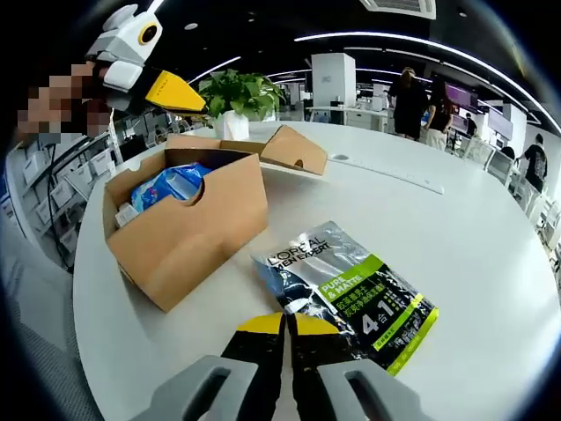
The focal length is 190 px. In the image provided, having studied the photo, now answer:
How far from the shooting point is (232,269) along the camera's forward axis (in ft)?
0.561

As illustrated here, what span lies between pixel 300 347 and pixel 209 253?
0.121 meters

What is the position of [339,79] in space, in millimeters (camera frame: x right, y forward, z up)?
(1616, 4152, 3775)

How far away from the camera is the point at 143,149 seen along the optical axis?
2.056 metres

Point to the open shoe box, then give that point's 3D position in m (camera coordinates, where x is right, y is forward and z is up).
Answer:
(188,224), at (-0.072, 0.132, -0.009)

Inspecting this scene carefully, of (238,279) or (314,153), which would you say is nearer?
(238,279)

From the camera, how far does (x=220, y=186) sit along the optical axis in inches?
5.85

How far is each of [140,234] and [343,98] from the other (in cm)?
569.0

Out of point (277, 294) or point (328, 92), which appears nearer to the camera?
point (277, 294)

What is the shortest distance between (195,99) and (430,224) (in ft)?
0.995

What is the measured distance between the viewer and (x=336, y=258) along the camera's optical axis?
0.165 m

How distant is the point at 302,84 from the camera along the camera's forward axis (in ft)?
17.024

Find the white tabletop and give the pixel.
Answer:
(491, 219)

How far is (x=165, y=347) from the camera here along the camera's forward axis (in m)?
0.099

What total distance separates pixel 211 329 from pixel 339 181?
287mm

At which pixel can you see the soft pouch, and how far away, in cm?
[350,294], 13.1 cm

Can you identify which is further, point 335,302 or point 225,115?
point 225,115

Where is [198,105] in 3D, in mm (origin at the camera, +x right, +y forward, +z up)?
(-64, 119, 84)

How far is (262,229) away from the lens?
0.699 feet

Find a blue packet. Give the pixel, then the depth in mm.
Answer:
[170, 186], 182 mm

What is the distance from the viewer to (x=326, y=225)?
0.213 meters
